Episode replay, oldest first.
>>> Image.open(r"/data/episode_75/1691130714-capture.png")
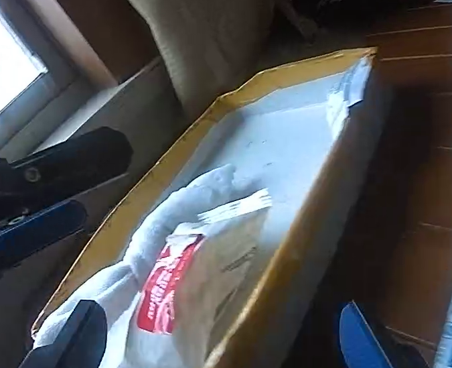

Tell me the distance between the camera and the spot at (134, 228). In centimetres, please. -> 34.2
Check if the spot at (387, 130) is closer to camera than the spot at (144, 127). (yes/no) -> yes
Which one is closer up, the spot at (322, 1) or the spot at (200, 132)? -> spot at (200, 132)
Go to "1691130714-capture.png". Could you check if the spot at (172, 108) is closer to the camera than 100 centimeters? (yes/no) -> yes
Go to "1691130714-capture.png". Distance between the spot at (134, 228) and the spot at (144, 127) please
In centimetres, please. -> 17.3
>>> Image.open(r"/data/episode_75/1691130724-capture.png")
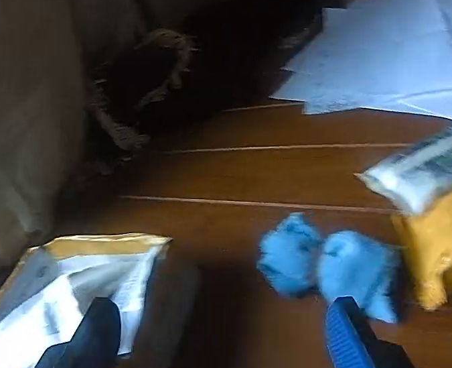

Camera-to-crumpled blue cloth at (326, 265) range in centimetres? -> 21.1
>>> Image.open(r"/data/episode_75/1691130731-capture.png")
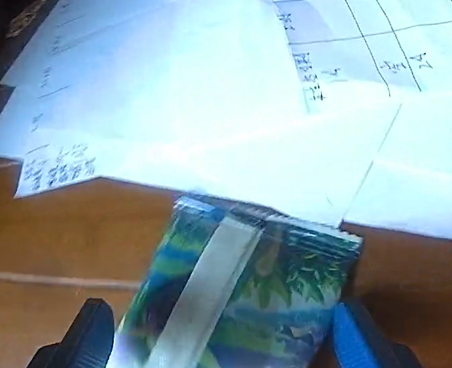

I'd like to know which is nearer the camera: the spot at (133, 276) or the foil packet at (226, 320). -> foil packet at (226, 320)
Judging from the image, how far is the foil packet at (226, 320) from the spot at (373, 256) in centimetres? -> 5.3
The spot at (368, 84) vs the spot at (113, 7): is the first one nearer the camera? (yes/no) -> yes
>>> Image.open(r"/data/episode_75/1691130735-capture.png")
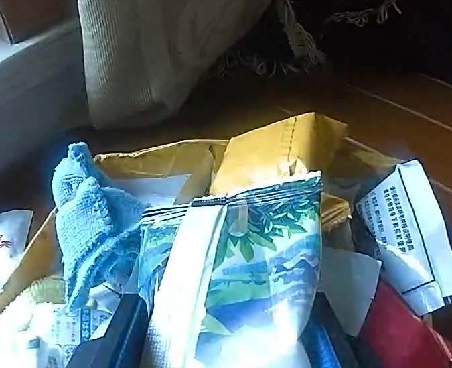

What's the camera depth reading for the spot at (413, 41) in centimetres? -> 33.7
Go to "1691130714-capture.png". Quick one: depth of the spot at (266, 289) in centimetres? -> 17.6
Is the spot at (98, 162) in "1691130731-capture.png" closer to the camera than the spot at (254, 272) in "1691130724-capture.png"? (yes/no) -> yes
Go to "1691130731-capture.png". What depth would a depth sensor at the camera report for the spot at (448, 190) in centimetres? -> 12.9
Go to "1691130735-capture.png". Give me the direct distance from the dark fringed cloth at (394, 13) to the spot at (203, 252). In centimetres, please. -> 33.7
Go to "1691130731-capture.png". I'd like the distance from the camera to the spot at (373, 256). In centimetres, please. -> 12.9
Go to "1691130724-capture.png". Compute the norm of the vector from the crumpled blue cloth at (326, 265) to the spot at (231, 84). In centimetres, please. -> 28.2
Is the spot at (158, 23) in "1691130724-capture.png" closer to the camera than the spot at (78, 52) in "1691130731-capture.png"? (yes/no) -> no
